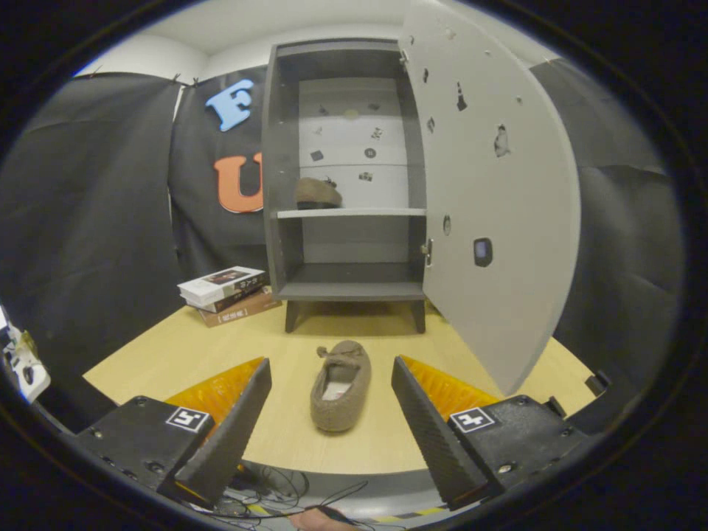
**Question:** Estimate the distance from the camera to the table at [175, 354]. Tell me briefly.
**Answer:** Close to 0.408 meters.

**Question:** Where along the depth axis is point [319, 197], counting from the camera? Answer in a sentence.
**Answer:** That's 0.516 meters.

**Question:** Is point [514, 284] or the cabinet at [346, 291] the nearer one? Answer in a sentence.
**Answer:** It looks like point [514, 284] is nearer.

**Question:** Guess how far the open door at [498, 221] is from the lens. Tell me briefly.
**Answer:** Around 0.228 meters.

**Question:** Depth-wise, which is further back, point [302, 260] or point [257, 229]? Tell me briefly.
**Answer:** Looks like point [257, 229].

**Question:** Point [451, 147] closer than point [364, 155]?
**Answer:** Yes

